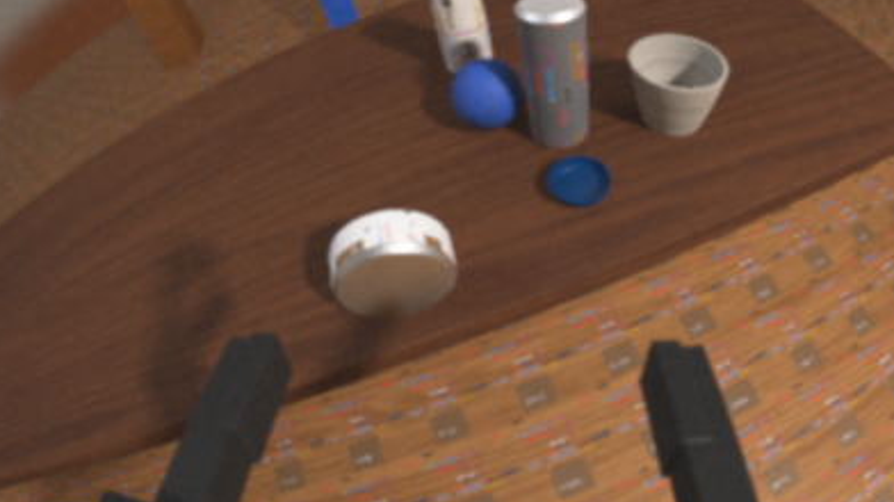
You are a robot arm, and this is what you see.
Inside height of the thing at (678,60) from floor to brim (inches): 2 in
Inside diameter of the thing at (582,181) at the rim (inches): 2 in
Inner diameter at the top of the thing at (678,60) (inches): 3 in
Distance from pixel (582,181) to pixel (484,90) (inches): 4 in
